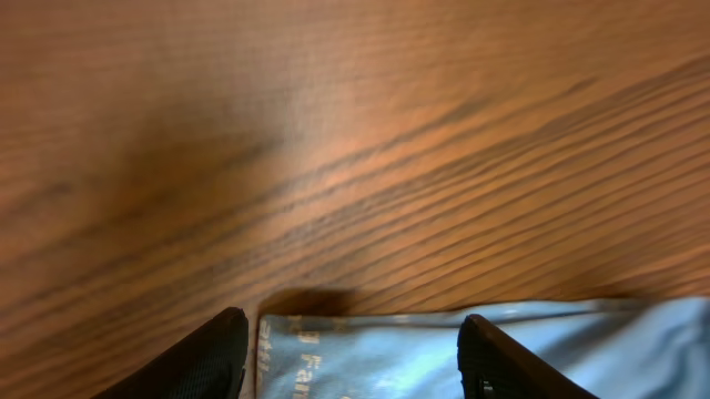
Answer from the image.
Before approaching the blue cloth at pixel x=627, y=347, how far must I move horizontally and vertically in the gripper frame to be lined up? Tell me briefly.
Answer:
It's 166 mm right and 104 mm down.
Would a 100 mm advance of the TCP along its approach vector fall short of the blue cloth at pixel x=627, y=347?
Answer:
No
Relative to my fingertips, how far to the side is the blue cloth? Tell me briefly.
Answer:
It comes to 166 mm right.
